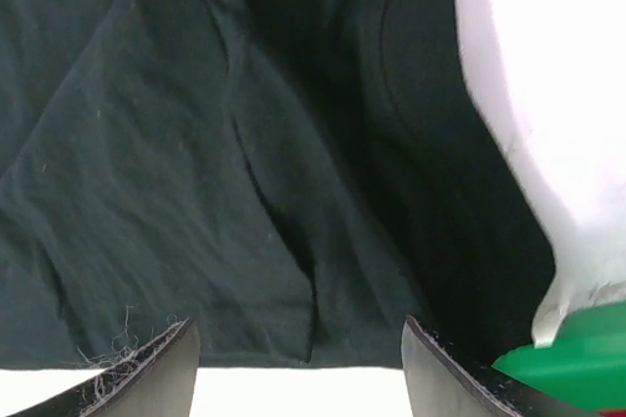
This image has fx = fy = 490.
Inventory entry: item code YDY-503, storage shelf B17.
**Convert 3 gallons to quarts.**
12 quarts

**i need the depth for the point located at (620, 359)**
Approx. 11 cm.

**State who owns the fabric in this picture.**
The photo doesn't show who owns the fabric, so I can't tell.

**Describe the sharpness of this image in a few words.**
Slightly soft and grainy

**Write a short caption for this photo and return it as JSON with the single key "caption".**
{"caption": "A gripper hovers over a dark, creased cloth on a white surface"}

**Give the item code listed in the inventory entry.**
YDY-503

